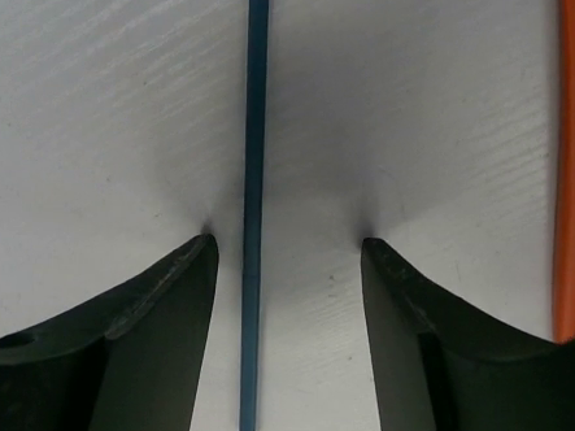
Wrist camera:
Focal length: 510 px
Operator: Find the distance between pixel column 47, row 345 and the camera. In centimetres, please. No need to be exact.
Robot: 7 cm
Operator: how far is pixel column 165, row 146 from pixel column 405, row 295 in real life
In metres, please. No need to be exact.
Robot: 0.07 m
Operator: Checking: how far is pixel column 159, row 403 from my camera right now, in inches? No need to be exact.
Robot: 4 in
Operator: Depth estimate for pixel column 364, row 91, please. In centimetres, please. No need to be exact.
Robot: 12 cm
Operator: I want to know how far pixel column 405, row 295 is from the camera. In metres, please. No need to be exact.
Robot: 0.10 m
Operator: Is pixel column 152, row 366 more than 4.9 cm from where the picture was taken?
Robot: yes
